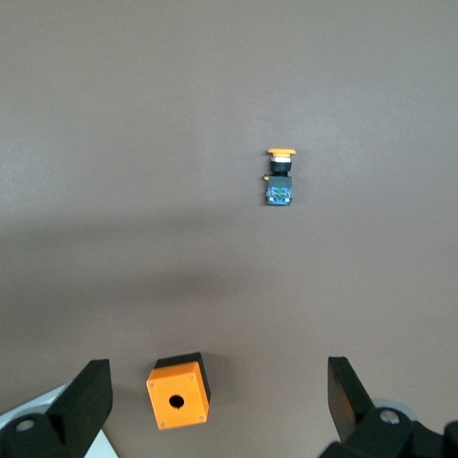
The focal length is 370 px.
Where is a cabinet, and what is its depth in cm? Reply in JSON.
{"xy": [178, 390], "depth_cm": 52.0}
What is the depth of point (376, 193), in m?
0.527
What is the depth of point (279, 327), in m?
0.565
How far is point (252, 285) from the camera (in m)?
0.555
